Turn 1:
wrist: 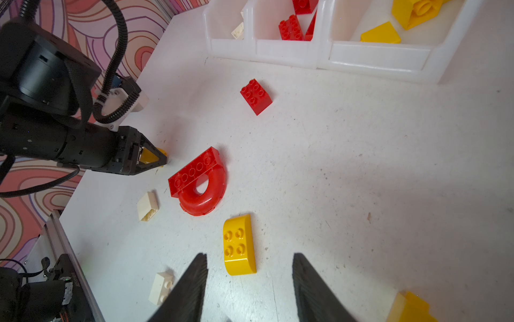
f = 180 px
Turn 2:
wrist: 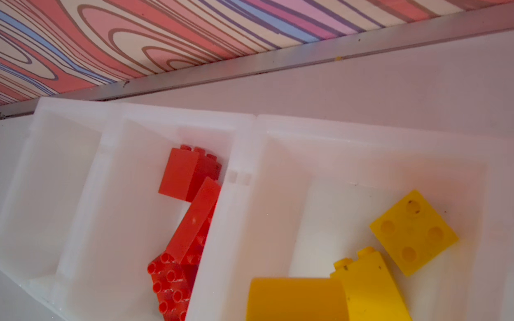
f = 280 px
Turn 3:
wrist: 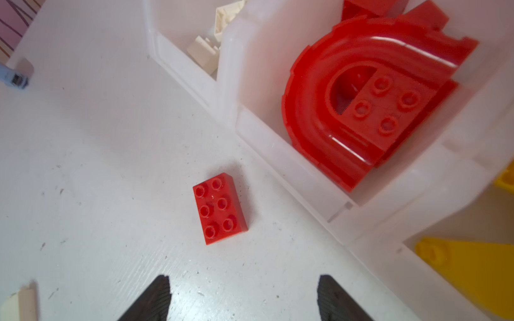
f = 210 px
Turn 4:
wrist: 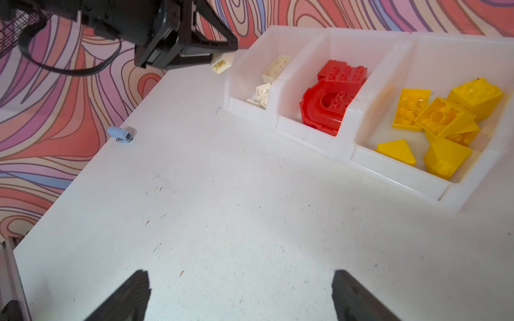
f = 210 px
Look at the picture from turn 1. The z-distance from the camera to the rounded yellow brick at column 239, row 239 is 0.216 m.
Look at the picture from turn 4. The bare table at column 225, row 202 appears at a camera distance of 0.347 m.
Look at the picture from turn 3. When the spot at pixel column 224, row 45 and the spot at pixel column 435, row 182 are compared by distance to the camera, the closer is the spot at pixel column 435, row 182.
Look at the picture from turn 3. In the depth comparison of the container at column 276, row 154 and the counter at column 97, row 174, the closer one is the container.
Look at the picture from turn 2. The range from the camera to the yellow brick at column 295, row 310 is 0.076 m.
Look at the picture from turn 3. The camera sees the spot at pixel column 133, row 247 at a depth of 0.208 m.
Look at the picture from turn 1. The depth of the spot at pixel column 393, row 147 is 0.191 m.
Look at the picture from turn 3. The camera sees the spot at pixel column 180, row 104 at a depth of 0.234 m.
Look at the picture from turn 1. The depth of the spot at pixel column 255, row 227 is 0.232 m.
